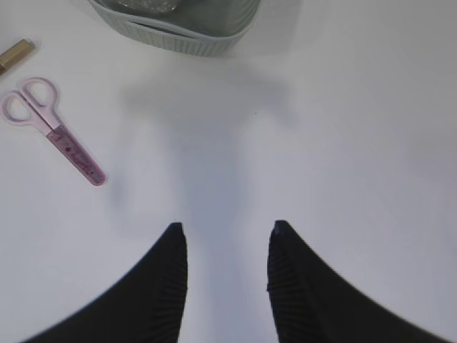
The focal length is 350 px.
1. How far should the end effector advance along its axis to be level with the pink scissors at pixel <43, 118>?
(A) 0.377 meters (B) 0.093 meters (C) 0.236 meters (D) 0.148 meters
(C) 0.236 meters
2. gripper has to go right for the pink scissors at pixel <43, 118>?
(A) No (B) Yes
(A) No
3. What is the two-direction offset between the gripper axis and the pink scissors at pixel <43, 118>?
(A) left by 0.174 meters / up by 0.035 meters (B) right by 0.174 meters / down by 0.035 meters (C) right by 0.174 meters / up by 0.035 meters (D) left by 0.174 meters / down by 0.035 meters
(D) left by 0.174 meters / down by 0.035 meters
